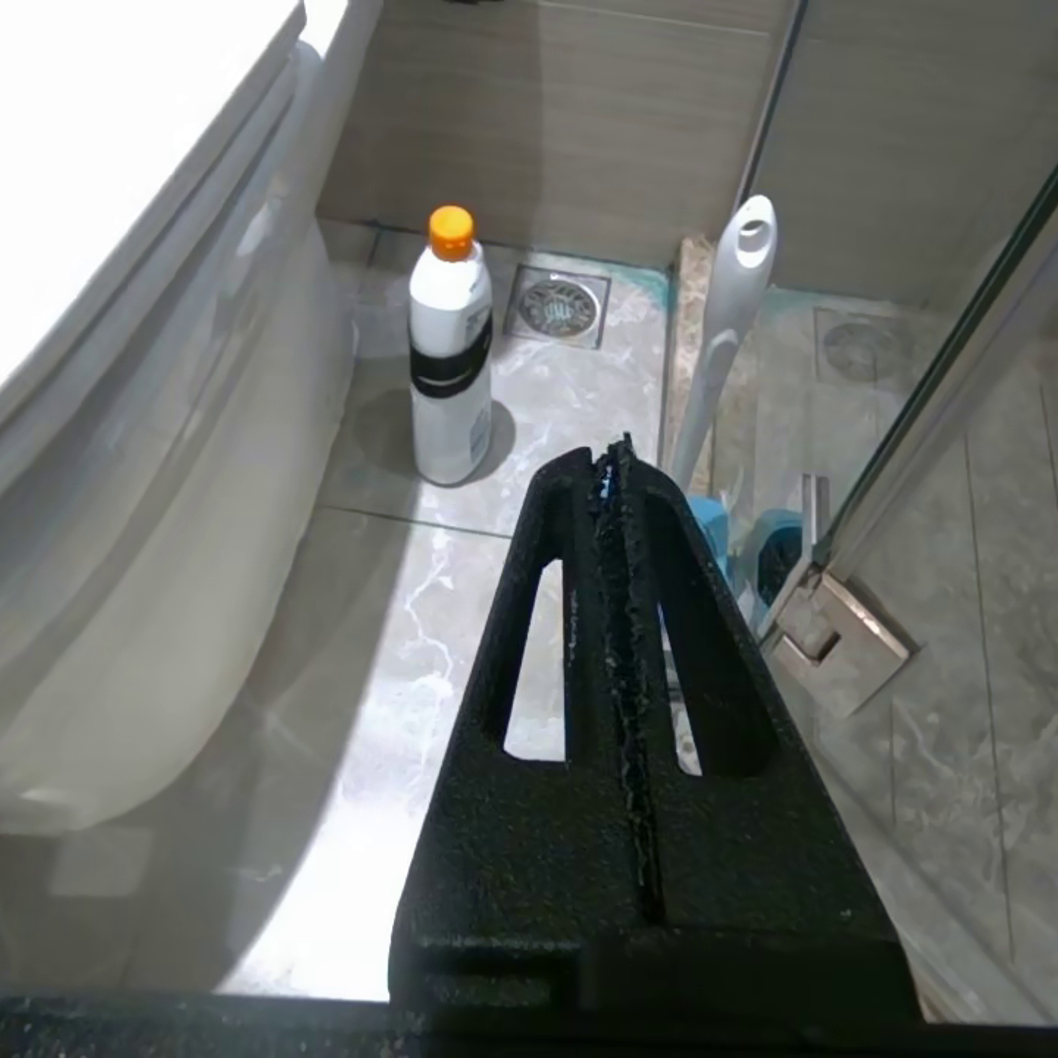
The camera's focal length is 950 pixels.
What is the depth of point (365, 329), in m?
0.93
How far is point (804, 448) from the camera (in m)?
0.50
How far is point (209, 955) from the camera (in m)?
0.64
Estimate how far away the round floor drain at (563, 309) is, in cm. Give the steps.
True span ~ 8.0 cm
Opposite edges: (519, 300), (596, 316)
Apparent span = sqrt((596 - 519)**2 + (316 - 300)**2) = 79 px
Depth = focal length * true span / apparent span = 950 * 8.0 / 79 = 96.2 cm
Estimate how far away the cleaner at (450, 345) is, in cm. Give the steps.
True span ~ 6.1 cm
Opposite edges: (410, 345), (490, 345)
Apparent span = 490 - 410 = 80 px
Depth = focal length * true span / apparent span = 950 * 6.1 / 80 = 72.4 cm
